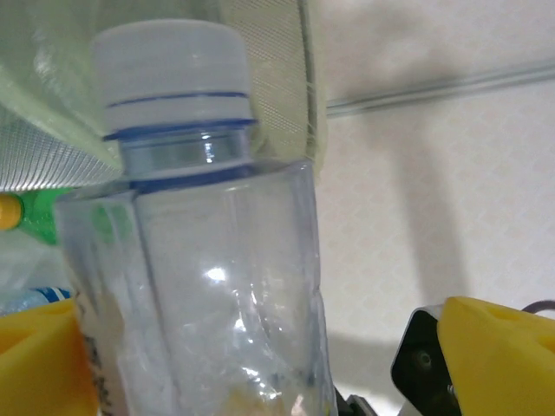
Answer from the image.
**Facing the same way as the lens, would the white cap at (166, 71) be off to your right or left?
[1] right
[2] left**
2

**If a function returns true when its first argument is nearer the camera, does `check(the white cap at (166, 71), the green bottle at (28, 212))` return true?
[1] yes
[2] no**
1

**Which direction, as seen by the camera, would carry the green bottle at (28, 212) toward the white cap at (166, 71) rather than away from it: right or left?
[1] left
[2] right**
2

